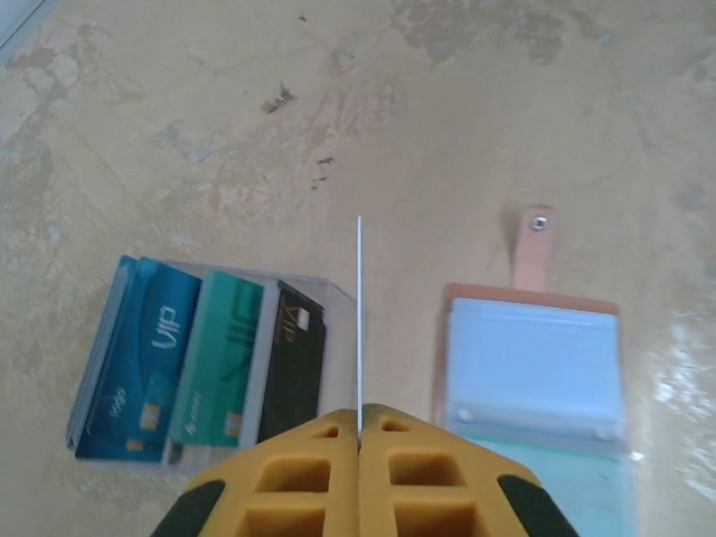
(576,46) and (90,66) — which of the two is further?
(90,66)

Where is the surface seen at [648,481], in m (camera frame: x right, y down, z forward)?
(0.157, 0.115, 0.230)

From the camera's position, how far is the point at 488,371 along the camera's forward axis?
25.1 centimetres

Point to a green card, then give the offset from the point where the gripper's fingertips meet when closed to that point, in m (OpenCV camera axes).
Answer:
(218, 358), offset (-0.069, 0.012, 0.125)

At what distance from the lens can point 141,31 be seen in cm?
40.5

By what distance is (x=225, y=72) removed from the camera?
37.5 cm

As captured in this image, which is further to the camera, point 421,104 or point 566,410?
point 421,104

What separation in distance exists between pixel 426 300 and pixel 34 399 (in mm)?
255

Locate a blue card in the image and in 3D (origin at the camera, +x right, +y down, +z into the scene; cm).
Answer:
(145,358), at (-10.1, 4.5, 21.1)

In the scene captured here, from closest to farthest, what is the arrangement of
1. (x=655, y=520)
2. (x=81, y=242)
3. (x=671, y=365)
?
(x=655, y=520) < (x=671, y=365) < (x=81, y=242)

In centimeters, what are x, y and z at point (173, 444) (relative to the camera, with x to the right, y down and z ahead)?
(-8.3, 8.2, 19.9)

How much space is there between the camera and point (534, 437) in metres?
0.235

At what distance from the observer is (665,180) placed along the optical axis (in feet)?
0.990

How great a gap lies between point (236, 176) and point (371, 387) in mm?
185

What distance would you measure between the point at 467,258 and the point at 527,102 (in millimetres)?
146

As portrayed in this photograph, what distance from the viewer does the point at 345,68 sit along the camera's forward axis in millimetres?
367

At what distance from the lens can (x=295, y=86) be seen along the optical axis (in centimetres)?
36.2

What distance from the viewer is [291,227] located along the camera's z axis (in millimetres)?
308

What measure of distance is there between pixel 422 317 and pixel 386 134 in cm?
14.7

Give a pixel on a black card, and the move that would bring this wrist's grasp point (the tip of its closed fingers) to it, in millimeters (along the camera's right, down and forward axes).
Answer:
(291,358), offset (-33, 15, 136)
